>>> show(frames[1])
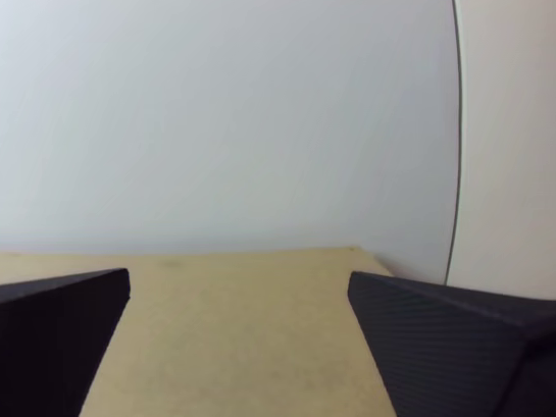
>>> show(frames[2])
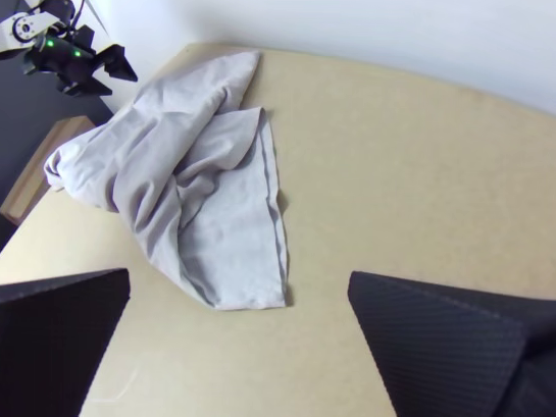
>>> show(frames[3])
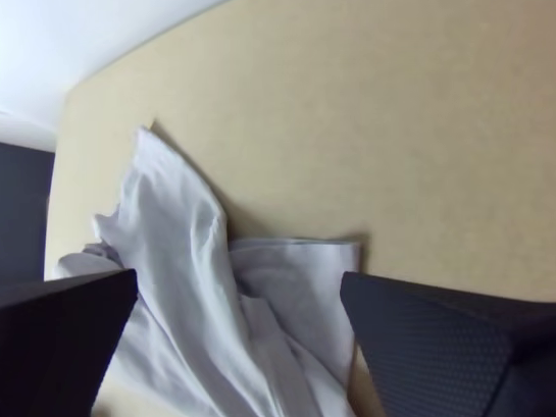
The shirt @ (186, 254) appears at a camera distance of 344 millimeters.
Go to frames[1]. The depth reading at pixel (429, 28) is 596 millimeters.
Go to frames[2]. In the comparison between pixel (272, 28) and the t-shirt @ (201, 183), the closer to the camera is the t-shirt @ (201, 183).
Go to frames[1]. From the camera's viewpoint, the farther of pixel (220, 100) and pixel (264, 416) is pixel (220, 100).
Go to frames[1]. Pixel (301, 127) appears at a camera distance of 586 millimeters.
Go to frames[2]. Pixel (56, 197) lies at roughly 551 millimeters from the camera.
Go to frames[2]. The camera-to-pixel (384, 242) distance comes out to 337 millimeters.
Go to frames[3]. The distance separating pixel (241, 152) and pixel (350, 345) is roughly 196 millimeters.
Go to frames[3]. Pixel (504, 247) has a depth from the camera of 188 millimeters.
